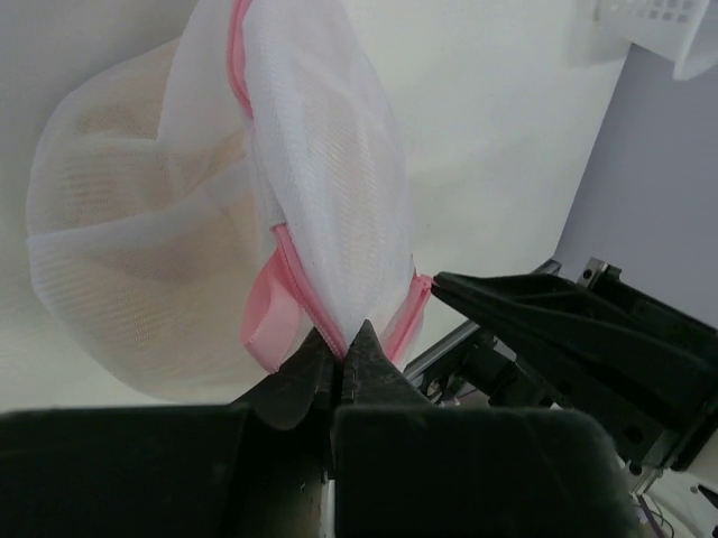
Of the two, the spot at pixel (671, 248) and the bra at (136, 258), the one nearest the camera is the bra at (136, 258).
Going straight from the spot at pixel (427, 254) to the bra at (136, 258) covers 31.7 centimetres.
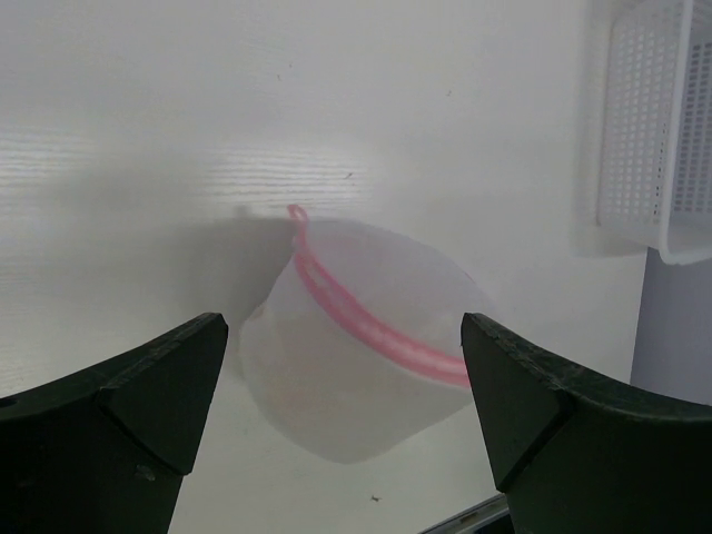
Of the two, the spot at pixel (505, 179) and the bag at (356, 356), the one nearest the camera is the bag at (356, 356).
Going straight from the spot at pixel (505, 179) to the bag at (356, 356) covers 26.9 centimetres.
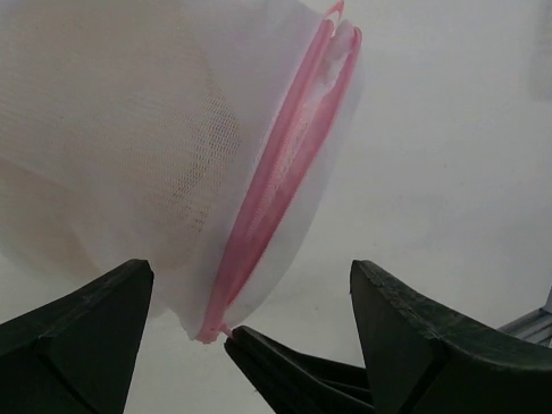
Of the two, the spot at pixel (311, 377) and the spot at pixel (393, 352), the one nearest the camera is the spot at pixel (393, 352).
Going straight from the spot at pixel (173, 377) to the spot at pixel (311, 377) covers 21.9 centimetres.
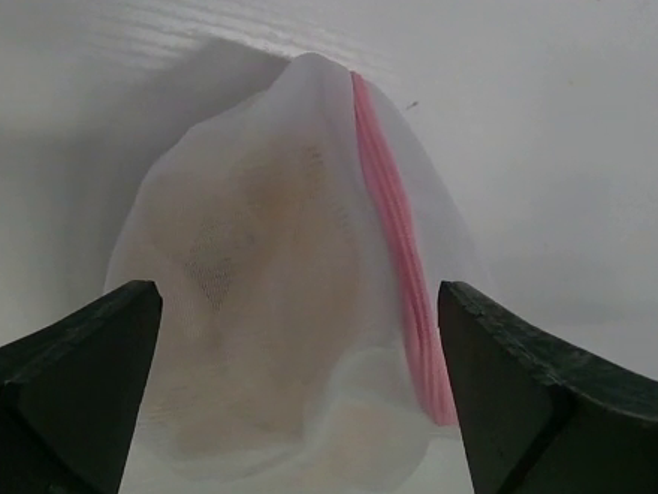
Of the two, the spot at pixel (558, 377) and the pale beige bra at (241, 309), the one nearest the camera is the spot at pixel (558, 377).
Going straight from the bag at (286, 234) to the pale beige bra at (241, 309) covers 3.7 centimetres.
